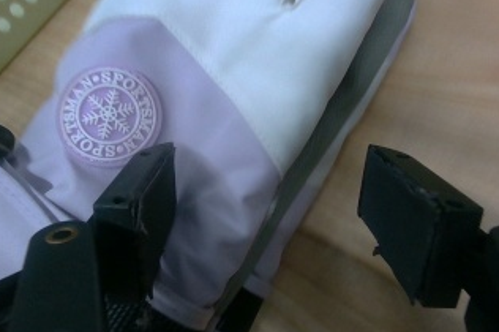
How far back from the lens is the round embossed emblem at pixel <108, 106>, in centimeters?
Around 9.8 cm.
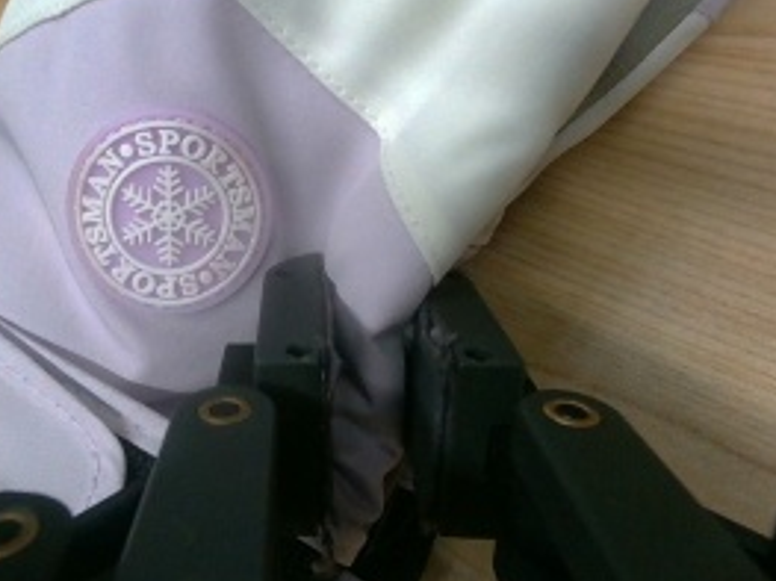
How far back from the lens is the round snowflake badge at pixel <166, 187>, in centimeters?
Around 9.2 cm.
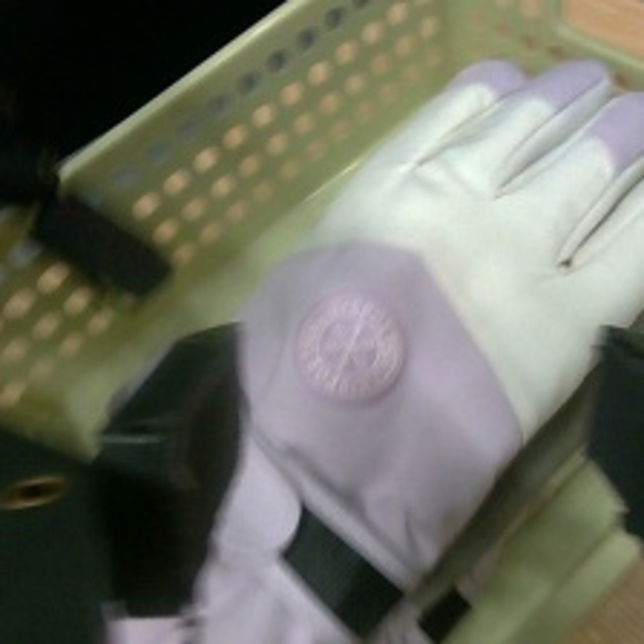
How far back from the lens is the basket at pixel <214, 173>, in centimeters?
Around 25.6 cm.
